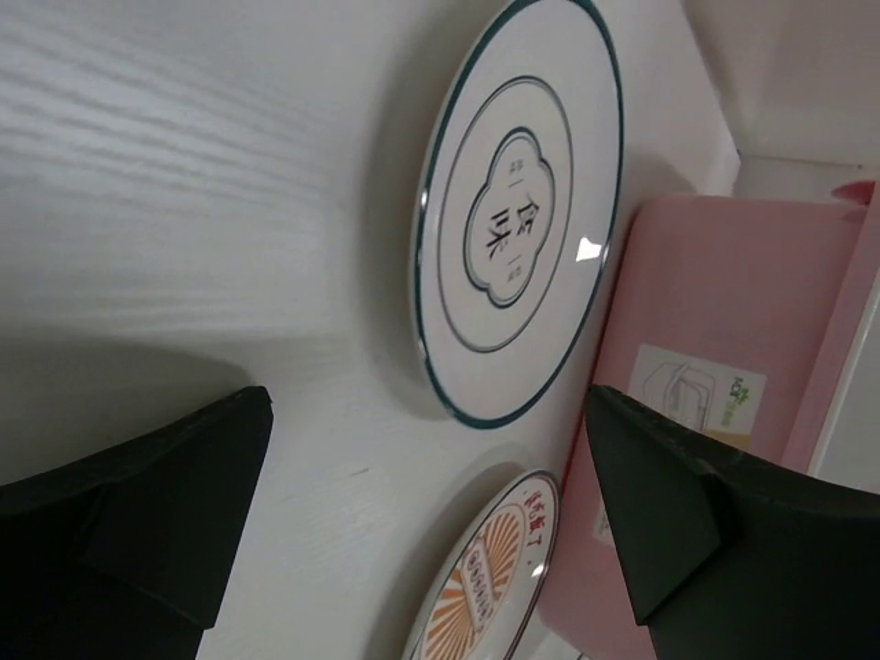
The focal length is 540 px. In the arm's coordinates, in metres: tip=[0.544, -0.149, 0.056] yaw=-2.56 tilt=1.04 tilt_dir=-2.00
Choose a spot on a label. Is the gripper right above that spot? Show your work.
Label: at (712, 398)
Where the gripper would land: (328, 362)
Gap right in the image ≈ 0.242 m
Gap up in the image ≈ -0.102 m
Image right, in the arm's axes = (cos(yaw), sin(yaw)) = (cos(-2.56), sin(-2.56)) = (-0.836, -0.549)
Image up, in the arm's axes = (-sin(yaw), cos(yaw)) = (0.549, -0.836)
Move = gap right · image right + gap up · image up = 0.242 · (-0.836, -0.549) + (-0.102) · (0.549, -0.836) = (-0.258, -0.048) m
Goal = tip + move = (0.544, -0.149) + (-0.258, -0.048) = (0.286, -0.197) m
Distance to move = √((-0.258)² + (-0.048)²) = 0.262 m
Lined up (within 0.02 m)? 0.262 ≥ 0.02, so no
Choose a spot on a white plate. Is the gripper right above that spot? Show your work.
White plate: at (520, 179)
Where the gripper would land: (328, 362)
Gap right in the image ≈ 0.110 m
Gap up in the image ≈ 0.044 m
Image right, in the arm's axes = (cos(yaw), sin(yaw)) = (cos(-2.56), sin(-2.56)) = (-0.836, -0.549)
Image up, in the arm's axes = (-sin(yaw), cos(yaw)) = (0.549, -0.836)
Move = gap right · image right + gap up · image up = 0.110 · (-0.836, -0.549) + 0.044 · (0.549, -0.836) = (-0.068, -0.097) m
Goal = tip + move = (0.544, -0.149) + (-0.068, -0.097) = (0.476, -0.246) m
Distance to move = √((-0.068)² + (-0.097)²) = 0.118 m
Lined up (within 0.02 m)? 0.118 ≥ 0.02, so no
